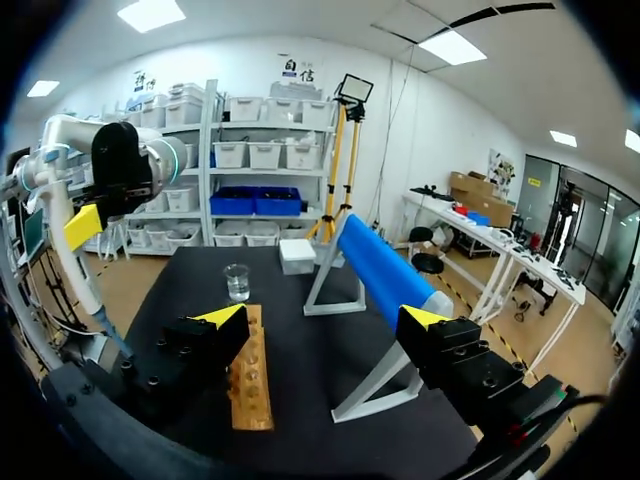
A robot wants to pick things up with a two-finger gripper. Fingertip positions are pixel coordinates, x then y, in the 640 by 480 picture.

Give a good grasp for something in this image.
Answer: [[222, 281], [253, 277]]

